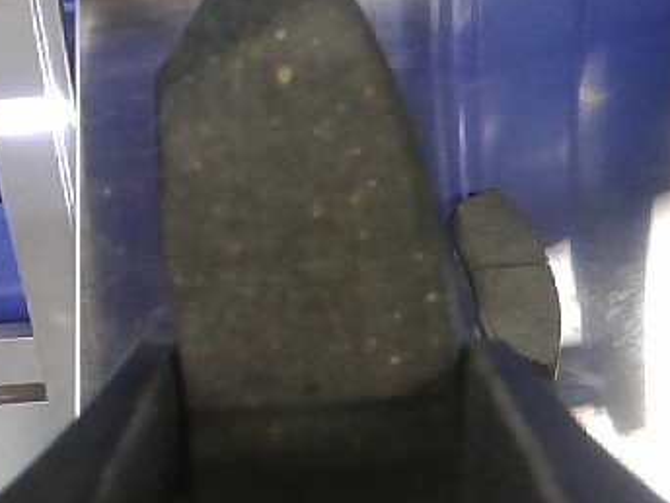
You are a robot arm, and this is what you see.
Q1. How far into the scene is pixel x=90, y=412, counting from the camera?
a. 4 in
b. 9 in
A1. a.

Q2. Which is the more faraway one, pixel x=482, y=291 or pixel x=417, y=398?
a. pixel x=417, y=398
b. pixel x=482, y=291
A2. b.

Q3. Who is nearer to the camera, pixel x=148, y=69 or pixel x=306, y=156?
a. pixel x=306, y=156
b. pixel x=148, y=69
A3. a.

